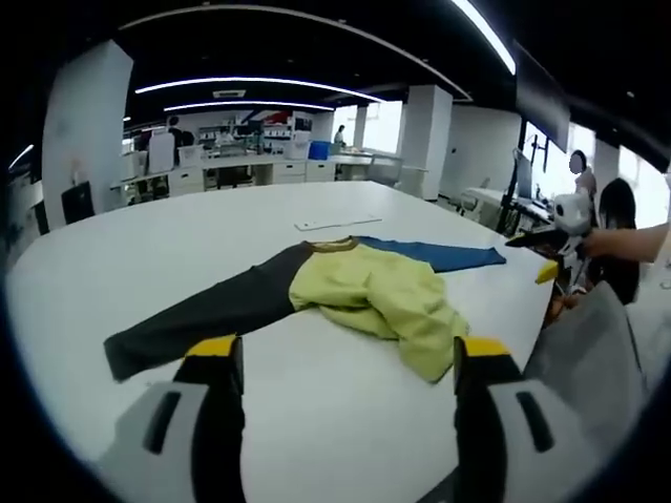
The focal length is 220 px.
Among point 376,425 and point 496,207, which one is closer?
point 376,425

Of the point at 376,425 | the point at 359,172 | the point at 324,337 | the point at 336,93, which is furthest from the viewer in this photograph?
the point at 336,93

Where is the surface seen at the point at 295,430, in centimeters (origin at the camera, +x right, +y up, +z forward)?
(-4.2, -17.8, 16.5)

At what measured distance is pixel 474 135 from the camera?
13.088ft

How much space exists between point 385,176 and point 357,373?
292.6cm

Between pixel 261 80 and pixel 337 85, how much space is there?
1.978 meters

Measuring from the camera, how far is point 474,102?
144.84 inches

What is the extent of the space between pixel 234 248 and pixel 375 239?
349 millimetres

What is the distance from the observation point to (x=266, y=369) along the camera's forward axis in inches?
9.00

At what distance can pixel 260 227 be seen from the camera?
0.592m

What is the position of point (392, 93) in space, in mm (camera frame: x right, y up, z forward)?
(1502, 4296, 4785)

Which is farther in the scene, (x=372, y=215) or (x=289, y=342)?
(x=372, y=215)

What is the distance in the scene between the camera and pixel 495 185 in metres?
3.895

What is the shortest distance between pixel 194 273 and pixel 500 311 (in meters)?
0.604

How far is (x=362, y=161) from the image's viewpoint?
315.3 cm

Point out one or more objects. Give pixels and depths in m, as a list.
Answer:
- garment (357,289): 0.334 m
- white table (189,242): 0.480 m

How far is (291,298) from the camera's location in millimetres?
332

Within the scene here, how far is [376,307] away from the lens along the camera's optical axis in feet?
0.967
